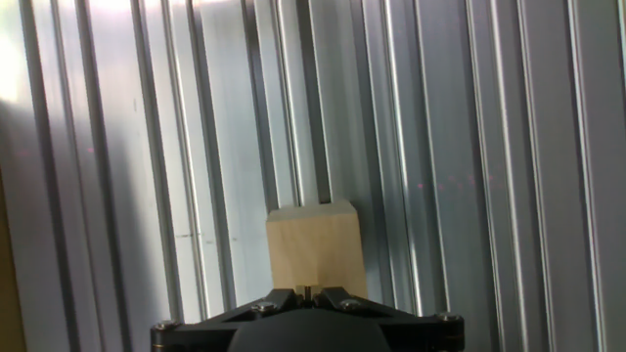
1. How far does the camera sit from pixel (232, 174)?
331mm.
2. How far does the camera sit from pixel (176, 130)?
329mm.
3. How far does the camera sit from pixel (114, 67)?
326mm.
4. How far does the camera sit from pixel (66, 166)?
328mm.
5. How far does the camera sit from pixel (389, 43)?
328mm.
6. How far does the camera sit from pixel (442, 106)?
331mm.
